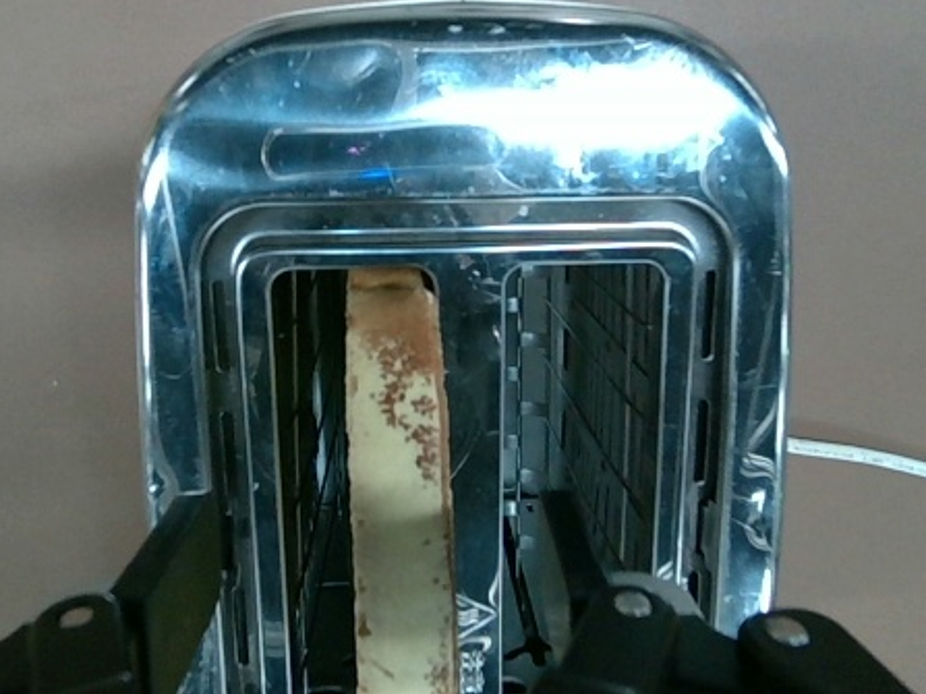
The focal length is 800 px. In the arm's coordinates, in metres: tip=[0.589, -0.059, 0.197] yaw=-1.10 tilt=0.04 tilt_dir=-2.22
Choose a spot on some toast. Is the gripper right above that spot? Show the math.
Toast: at (386, 612)
Spot straight below the gripper: (376, 525)
Error right in the image ≈ 0.002 m
Error up in the image ≈ -0.007 m
Image right, in the arm's axes = (cos(yaw), sin(yaw)) = (cos(-1.10), sin(-1.10)) = (0.454, -0.891)
Image up, in the arm's axes = (-sin(yaw), cos(yaw)) = (0.891, 0.454)
Move = error right × image right + error up × image up = 0.002 × (0.454, -0.891) + (-0.007) × (0.891, 0.454) = (-0.005, -0.005) m
Target = tip + move = (0.589, -0.059) + (-0.005, -0.005) = (0.584, -0.064) m
Distance to move = √((-0.005)² + (-0.005)²) = 0.007 m
Lined up (within 0.02 m)? 0.007 < 0.02, so yes
